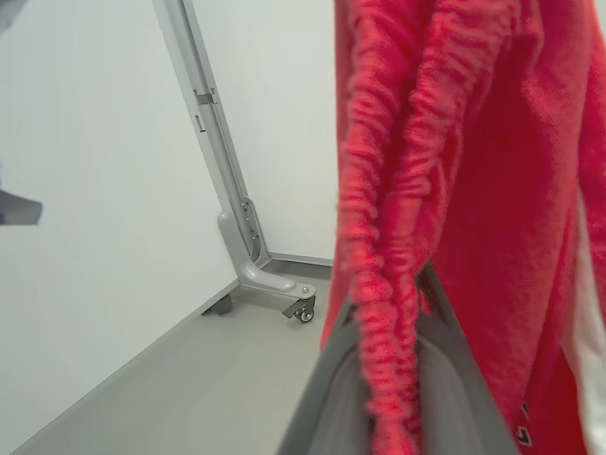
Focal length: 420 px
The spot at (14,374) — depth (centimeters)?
around 74.2 cm
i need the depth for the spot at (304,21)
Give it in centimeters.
around 79.9 cm
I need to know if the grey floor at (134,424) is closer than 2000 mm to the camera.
yes
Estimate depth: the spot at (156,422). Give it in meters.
around 0.840 m
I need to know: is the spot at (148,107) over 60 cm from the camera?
yes
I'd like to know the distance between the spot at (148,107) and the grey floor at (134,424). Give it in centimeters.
around 59.6 cm
